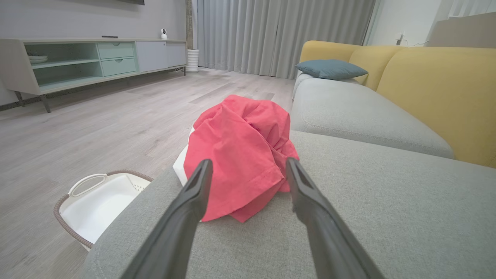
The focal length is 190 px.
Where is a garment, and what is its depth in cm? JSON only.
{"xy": [240, 135], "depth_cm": 21.6}
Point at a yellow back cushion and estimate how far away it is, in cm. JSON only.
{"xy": [438, 80], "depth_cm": 82.5}
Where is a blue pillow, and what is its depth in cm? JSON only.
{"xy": [331, 69], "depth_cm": 160.6}
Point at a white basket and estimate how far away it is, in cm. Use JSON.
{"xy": [88, 208], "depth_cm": 55.8}
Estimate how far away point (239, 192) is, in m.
0.213
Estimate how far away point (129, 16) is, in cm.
221.7
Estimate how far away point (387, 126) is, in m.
0.675
